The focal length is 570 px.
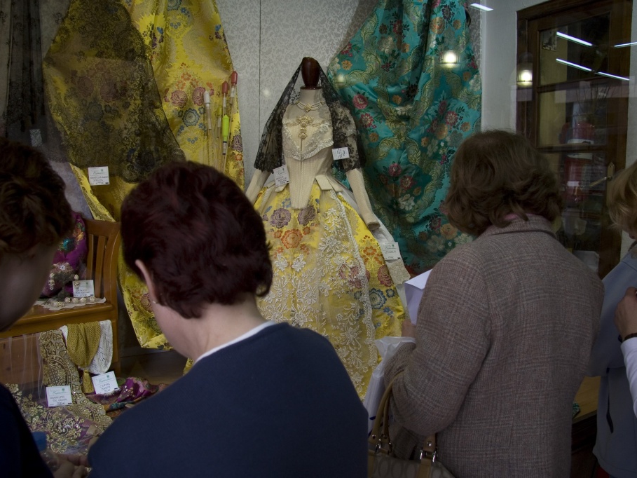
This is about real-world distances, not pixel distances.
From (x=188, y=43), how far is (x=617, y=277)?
7.59 ft

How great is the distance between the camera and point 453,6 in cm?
294

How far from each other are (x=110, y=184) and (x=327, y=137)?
1042 millimetres

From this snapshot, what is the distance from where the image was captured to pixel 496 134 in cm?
124

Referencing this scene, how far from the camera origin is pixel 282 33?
3.17m

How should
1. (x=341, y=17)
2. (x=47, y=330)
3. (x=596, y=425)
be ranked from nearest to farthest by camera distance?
(x=596, y=425), (x=47, y=330), (x=341, y=17)

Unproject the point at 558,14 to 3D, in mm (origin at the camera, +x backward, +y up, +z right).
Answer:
(-2616, 1029, 1101)

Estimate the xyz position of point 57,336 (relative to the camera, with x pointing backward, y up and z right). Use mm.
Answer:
(-2484, -421, -1134)

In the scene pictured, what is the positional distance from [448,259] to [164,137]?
197 centimetres

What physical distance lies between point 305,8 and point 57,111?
1.44m

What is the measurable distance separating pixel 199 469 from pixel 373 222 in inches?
77.6

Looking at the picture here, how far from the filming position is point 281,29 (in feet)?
10.4

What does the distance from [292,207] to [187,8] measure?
3.97 ft

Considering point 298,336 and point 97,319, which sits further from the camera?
point 97,319

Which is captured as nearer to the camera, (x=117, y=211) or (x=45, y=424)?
(x=45, y=424)

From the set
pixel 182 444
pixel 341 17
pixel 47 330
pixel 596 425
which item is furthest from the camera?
pixel 341 17

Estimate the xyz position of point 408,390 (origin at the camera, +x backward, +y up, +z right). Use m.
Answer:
(-1.13, -0.30, 0.18)

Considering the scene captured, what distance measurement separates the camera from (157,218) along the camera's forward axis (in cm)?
75

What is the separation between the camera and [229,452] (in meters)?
0.66

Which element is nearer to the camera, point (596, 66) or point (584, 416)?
point (584, 416)

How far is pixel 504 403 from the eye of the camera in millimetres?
1117

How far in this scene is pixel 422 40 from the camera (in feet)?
9.77

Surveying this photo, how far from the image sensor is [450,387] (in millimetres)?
1077
